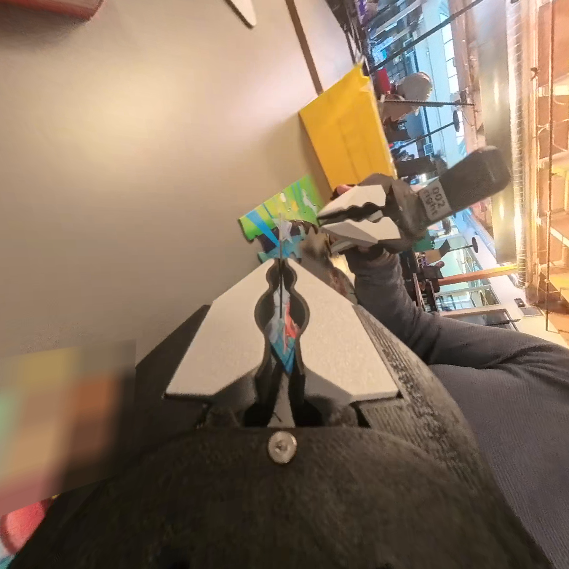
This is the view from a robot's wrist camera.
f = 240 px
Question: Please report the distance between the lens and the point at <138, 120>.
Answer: roughly 5.1 inches

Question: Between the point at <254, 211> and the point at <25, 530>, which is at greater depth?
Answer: the point at <254, 211>

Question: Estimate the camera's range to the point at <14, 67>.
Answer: roughly 3.6 inches

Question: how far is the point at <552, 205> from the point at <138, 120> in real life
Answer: roughly 270.1 inches

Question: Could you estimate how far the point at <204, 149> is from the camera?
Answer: roughly 6.8 inches

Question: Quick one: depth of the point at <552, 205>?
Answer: roughly 176.7 inches

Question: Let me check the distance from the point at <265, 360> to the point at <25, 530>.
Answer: roughly 3.3 inches

